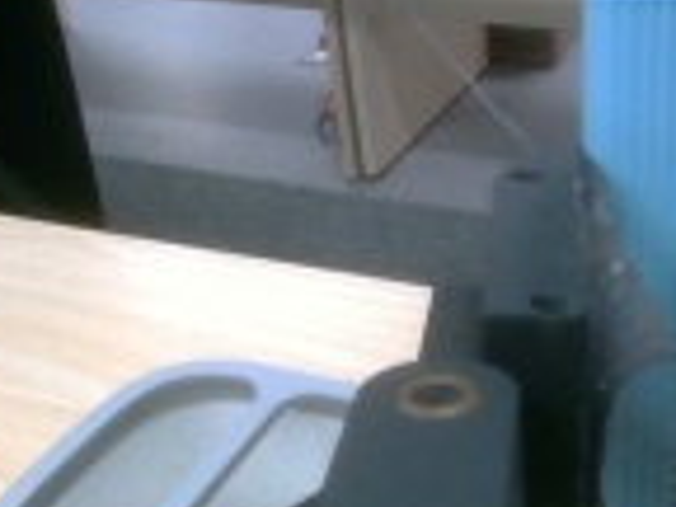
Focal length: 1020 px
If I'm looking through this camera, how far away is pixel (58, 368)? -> About 46.0 centimetres.
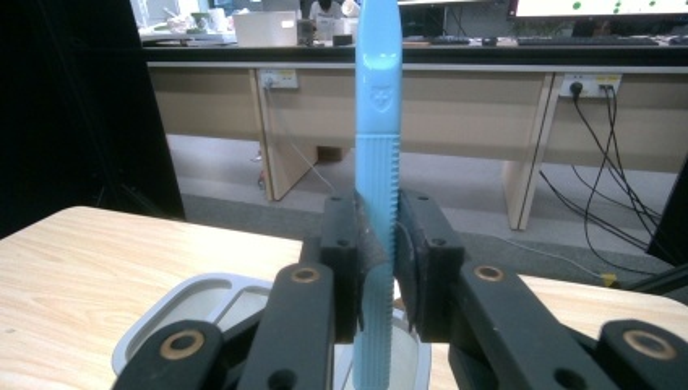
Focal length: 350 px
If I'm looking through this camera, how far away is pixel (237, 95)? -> About 155.2 centimetres.
